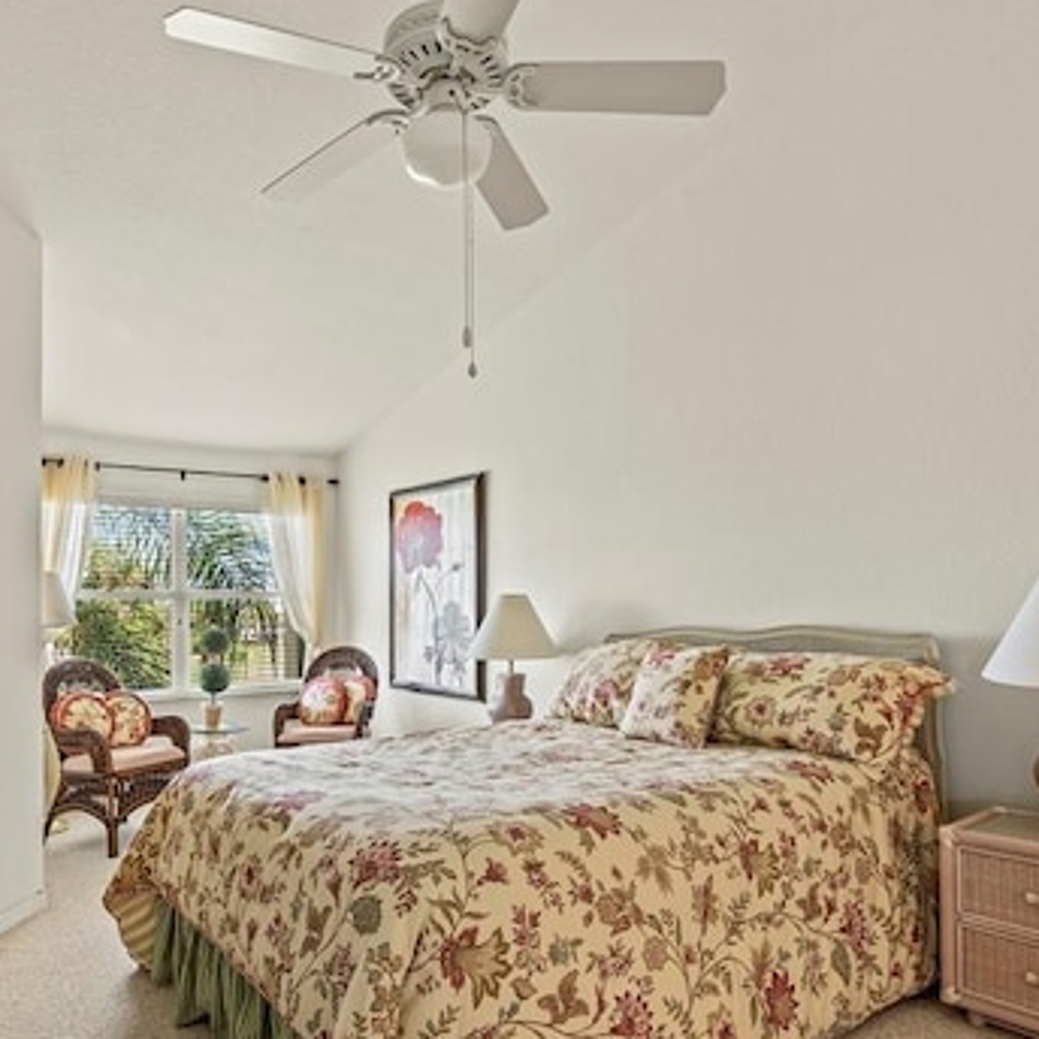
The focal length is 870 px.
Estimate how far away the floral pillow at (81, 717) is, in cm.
453.5
